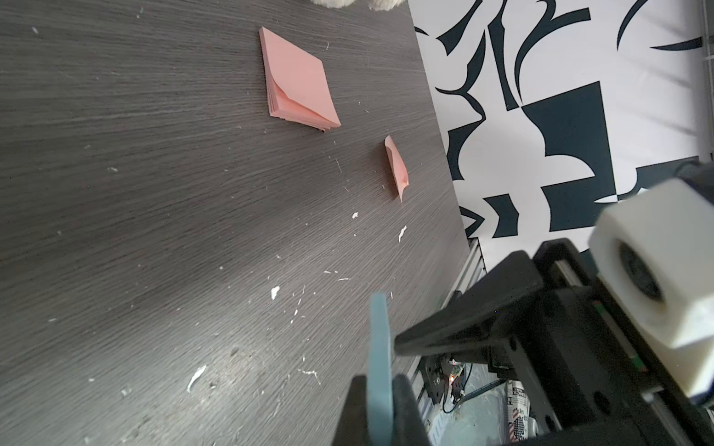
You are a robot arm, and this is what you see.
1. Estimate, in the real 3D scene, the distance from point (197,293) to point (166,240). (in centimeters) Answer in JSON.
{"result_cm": 3.7}
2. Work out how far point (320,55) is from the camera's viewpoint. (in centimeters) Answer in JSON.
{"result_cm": 34.8}
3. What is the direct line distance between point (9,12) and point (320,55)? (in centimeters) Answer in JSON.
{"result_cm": 24.3}
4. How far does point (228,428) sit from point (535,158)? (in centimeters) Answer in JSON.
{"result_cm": 67.1}
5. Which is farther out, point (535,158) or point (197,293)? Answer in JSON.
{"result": "point (535,158)"}
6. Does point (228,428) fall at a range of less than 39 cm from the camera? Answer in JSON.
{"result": true}
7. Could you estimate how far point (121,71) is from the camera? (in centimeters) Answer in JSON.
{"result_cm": 19.0}
